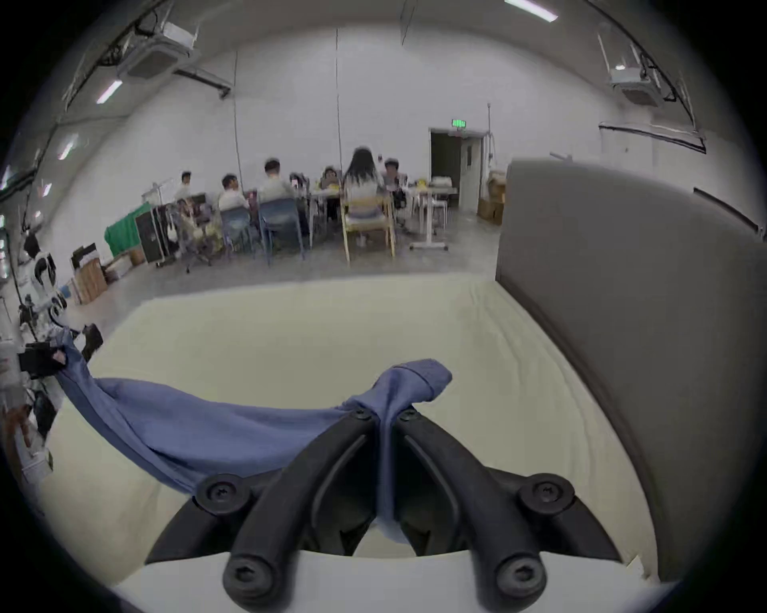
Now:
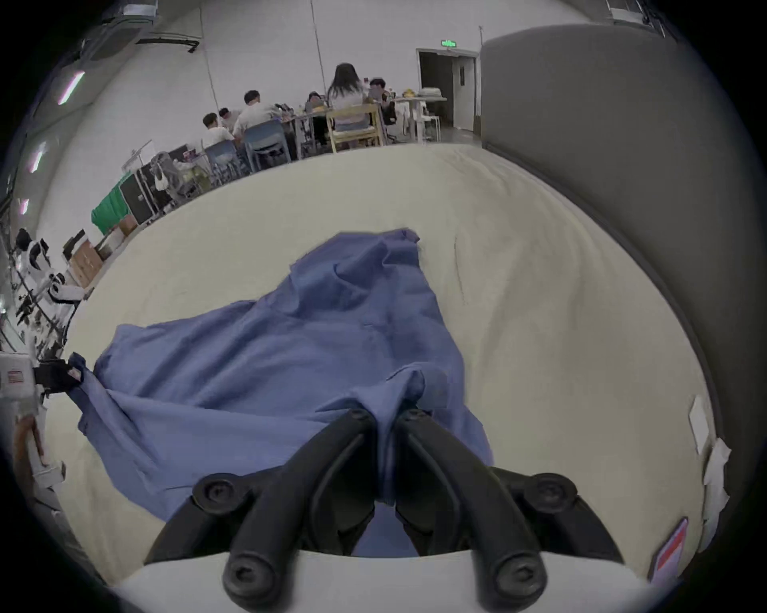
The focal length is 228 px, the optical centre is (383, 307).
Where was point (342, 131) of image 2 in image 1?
[354, 219]
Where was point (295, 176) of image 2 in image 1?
[308, 321]
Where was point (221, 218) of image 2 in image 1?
[234, 370]
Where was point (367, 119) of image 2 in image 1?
[379, 208]
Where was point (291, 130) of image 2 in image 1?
[305, 205]
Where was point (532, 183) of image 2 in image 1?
[544, 357]
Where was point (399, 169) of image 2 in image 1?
[416, 343]
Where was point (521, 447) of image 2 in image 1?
out of view
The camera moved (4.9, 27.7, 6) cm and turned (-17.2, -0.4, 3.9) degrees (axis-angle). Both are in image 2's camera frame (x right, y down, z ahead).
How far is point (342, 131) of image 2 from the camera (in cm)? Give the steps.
In image 1: (354, 219)
Lens distortion: too large to triangulate
Depth: about 193.0 cm
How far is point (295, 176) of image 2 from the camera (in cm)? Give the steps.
In image 1: (308, 321)
Lens distortion: too large to triangulate
Depth: about 62.5 cm
